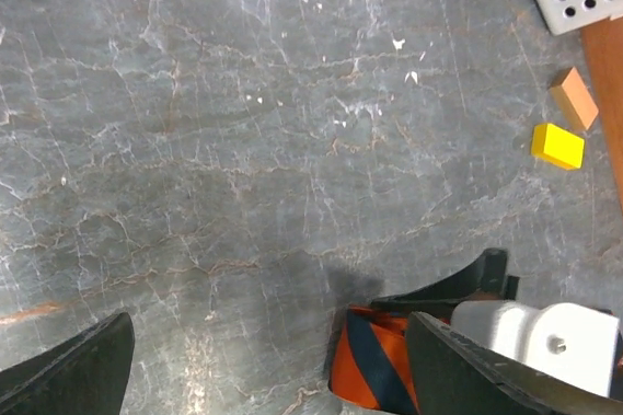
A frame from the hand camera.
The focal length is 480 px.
Estimate how far the yellow block at (555, 142) sits to the left or right of the gripper tips. Roughly is fine. Reply in plain English.
23 cm to the right to line up with the yellow block at (555, 142).
Estimate depth: the yellow block at (555, 142). Roughly is fine. Reply in plain English.
Close to 39 cm.
